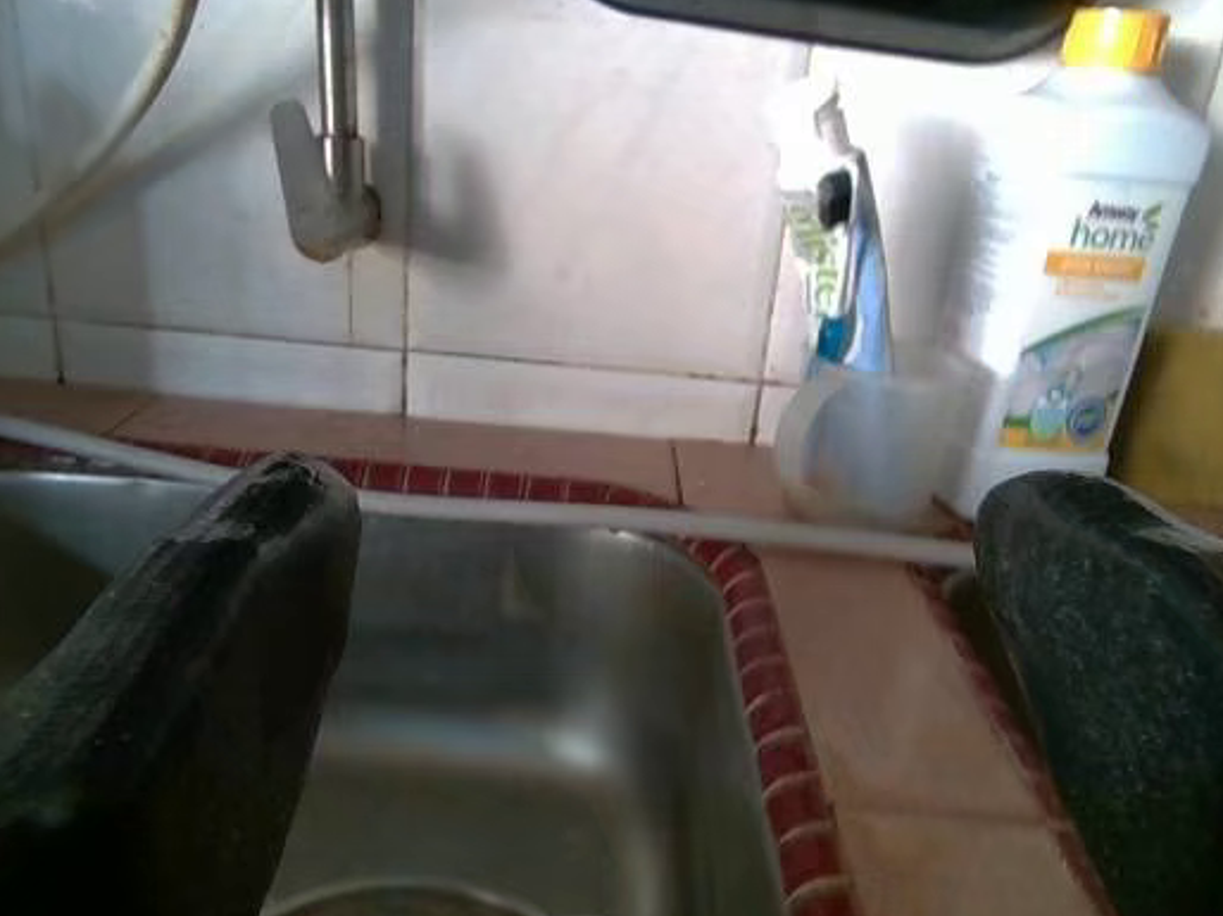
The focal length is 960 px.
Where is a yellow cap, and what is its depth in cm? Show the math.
Pixel: (1105, 36)
Edges: (1112, 67), (1118, 8)
Apparent size = sqrt((1118 - 1112)^2 + (67 - 8)^2) = 59 px
True size ≈ 2.4 cm
Depth = focal length * true size / apparent size = 960 * 2.4 / 59 = 39.1 cm
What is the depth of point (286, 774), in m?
0.079
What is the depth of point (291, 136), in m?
0.415
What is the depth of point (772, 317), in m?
0.515
